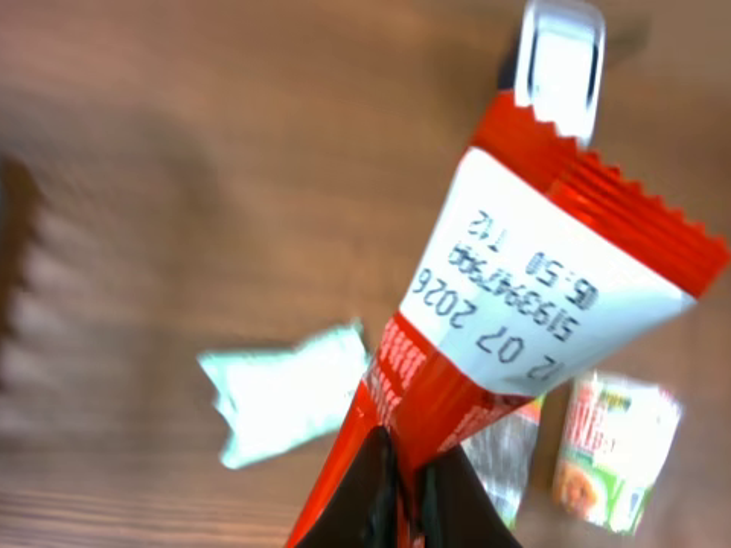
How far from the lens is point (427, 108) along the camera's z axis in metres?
0.498

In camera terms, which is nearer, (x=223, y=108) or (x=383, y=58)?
(x=223, y=108)

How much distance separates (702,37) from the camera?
1.700 ft

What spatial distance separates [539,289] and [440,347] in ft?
0.060

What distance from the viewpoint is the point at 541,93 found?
0.446m

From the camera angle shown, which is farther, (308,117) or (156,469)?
(308,117)

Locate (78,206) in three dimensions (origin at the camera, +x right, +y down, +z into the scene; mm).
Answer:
(-224, -53, 411)

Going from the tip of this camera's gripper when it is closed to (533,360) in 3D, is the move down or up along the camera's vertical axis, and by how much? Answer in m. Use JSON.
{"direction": "up", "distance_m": 0.021}

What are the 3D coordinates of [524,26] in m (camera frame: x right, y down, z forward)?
(0.147, -0.229, 0.443)

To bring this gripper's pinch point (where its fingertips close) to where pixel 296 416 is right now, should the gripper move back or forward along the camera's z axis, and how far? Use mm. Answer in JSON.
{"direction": "forward", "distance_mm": 279}

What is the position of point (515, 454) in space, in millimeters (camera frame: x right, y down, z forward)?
(127, 153, 406)

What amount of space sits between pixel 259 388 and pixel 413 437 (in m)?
0.307

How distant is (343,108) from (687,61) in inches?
16.73

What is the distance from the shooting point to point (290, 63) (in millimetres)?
481

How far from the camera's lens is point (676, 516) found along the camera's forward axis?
0.437 meters

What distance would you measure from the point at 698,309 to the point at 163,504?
1.763 feet

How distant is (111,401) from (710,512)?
54.2cm

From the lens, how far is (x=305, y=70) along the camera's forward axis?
482 mm

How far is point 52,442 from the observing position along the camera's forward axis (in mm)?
366

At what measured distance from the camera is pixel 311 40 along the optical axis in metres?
0.492

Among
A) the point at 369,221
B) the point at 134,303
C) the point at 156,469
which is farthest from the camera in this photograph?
the point at 369,221

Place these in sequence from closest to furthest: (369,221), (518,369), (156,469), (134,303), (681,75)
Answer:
(518,369) < (156,469) < (134,303) < (369,221) < (681,75)

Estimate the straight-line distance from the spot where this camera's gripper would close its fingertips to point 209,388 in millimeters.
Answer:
329

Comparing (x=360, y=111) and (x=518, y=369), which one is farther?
(x=360, y=111)

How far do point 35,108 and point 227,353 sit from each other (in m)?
0.253

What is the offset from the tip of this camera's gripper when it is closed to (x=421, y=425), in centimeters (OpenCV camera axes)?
(0.0, -1.0, -1.6)

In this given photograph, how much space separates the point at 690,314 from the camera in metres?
0.498
